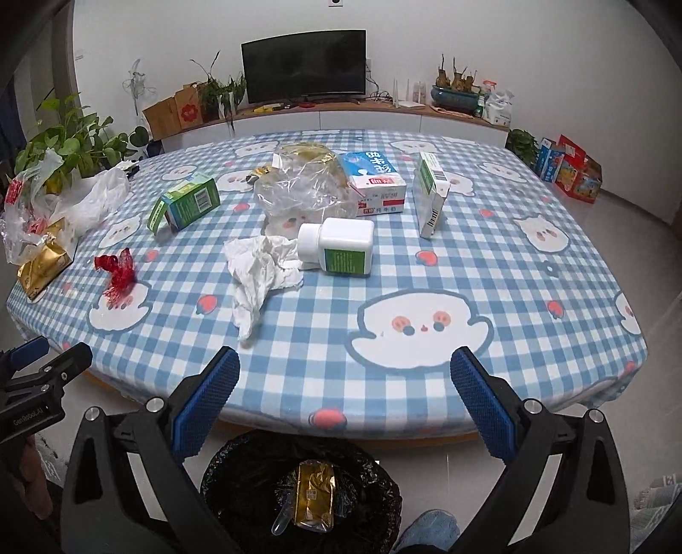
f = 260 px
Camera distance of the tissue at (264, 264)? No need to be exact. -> 22 cm
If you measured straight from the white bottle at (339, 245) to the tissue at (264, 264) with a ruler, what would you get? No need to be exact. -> 7 cm
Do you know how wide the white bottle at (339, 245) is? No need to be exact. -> 7 cm
